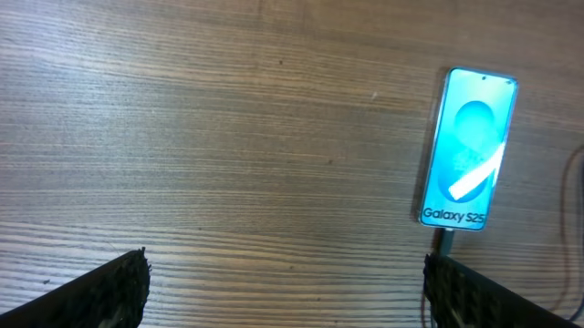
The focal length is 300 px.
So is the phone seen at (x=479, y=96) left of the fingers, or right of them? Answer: right
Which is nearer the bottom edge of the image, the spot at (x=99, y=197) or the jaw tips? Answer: the jaw tips
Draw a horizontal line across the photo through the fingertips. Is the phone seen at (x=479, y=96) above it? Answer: yes
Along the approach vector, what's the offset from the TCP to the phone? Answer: 195 millimeters
